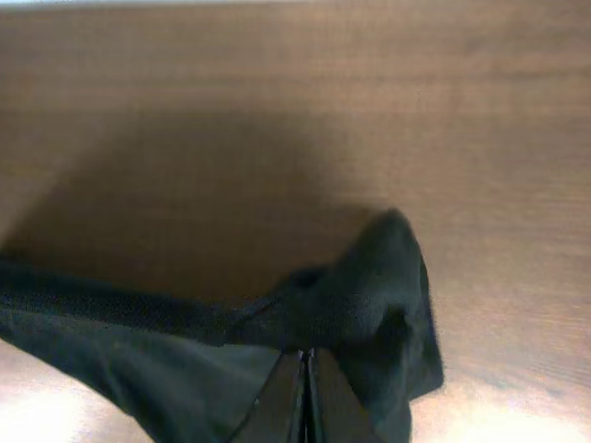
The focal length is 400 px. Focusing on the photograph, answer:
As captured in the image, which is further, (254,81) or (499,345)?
(254,81)

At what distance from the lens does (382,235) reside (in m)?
0.417

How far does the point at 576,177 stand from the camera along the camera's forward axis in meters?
0.398

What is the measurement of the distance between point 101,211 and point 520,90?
50.1 cm

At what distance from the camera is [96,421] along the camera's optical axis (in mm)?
448

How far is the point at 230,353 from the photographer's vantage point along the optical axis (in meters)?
0.420

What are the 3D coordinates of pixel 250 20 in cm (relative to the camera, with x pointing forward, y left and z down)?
(49.8, 5.6, -25.2)

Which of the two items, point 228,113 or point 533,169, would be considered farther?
point 228,113

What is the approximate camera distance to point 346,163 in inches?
17.53

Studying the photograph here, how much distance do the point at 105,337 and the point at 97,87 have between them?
316mm

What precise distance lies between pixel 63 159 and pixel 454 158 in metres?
0.475

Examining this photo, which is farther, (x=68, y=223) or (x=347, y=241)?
(x=68, y=223)

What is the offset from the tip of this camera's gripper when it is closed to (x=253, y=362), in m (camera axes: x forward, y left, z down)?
(0.321, 0.046, 0.112)

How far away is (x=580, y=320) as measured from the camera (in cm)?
37.6

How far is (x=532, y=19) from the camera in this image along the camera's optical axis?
17.10 inches

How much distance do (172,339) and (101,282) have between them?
0.118 m

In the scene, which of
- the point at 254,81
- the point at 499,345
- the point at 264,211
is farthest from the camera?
the point at 254,81

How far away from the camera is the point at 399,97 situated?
0.447 meters

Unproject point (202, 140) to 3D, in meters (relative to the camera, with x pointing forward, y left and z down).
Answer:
(0.482, 0.111, -0.097)

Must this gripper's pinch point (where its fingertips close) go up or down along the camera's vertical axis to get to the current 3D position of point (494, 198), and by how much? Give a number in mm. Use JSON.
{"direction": "up", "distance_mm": 58}

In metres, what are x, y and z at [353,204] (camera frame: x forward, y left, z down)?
(0.436, -0.064, -0.018)

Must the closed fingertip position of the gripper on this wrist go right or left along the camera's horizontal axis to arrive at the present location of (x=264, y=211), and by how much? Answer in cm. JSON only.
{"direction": "left", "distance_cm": 3.7}

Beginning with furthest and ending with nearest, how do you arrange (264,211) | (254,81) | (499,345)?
(254,81)
(264,211)
(499,345)

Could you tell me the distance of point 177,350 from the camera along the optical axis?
43.4 cm

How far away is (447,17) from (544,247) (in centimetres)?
27.9

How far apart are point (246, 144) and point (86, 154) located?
0.688ft

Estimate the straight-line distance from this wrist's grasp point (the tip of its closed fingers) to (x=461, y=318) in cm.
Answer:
34.9
